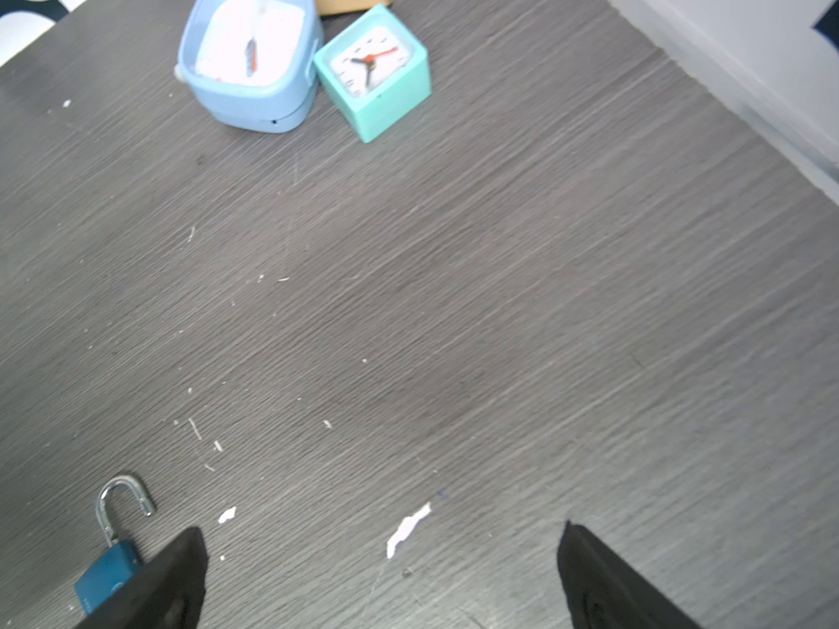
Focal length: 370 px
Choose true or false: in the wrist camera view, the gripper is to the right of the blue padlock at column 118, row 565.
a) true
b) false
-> a
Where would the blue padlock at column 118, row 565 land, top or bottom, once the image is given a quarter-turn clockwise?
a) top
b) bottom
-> a
